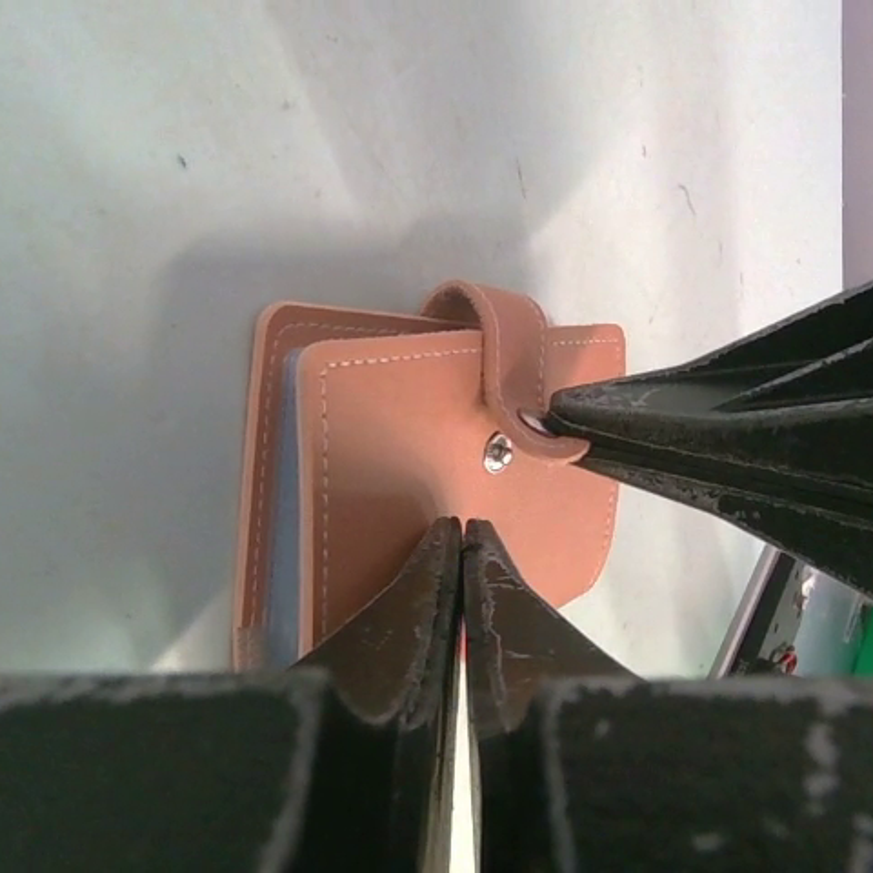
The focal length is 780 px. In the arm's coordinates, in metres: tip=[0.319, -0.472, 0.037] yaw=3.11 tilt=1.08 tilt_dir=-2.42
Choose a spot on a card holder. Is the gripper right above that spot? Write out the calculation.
Card holder: pixel (421, 455)
Spot straight below the gripper: (459, 532)
Error right in the image ≈ -0.007 m
Error up in the image ≈ 0.017 m
Image right, in the arm's axes = (cos(yaw), sin(yaw)) = (cos(3.11), sin(3.11)) = (-1.000, 0.032)
Image up, in the arm's axes = (-sin(yaw), cos(yaw)) = (-0.032, -1.000)
Move = error right * image right + error up * image up = -0.007 * (-1.000, 0.032) + 0.017 * (-0.032, -1.000) = (0.006, -0.017) m
Goal = tip + move = (0.319, -0.472) + (0.006, -0.017) = (0.325, -0.489) m
Distance to move = sqrt(0.006^2 + (-0.017)^2) = 0.018 m
Lined up (within 0.02 m)? 0.018 < 0.02, so yes
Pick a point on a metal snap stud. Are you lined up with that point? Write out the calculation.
Metal snap stud: pixel (497, 455)
Spot straight below the gripper: (459, 532)
Error right in the image ≈ 0.016 m
Error up in the image ≈ 0.011 m
Image right, in the arm's axes = (cos(yaw), sin(yaw)) = (cos(3.11), sin(3.11)) = (-1.000, 0.032)
Image up, in the arm's axes = (-sin(yaw), cos(yaw)) = (-0.032, -1.000)
Move = error right * image right + error up * image up = 0.016 * (-1.000, 0.032) + 0.011 * (-0.032, -1.000) = (-0.016, -0.010) m
Goal = tip + move = (0.319, -0.472) + (-0.016, -0.010) = (0.303, -0.482) m
Distance to move = sqrt((-0.016)^2 + (-0.010)^2) = 0.019 m
Lined up (within 0.02 m)? 0.019 < 0.02, so yes
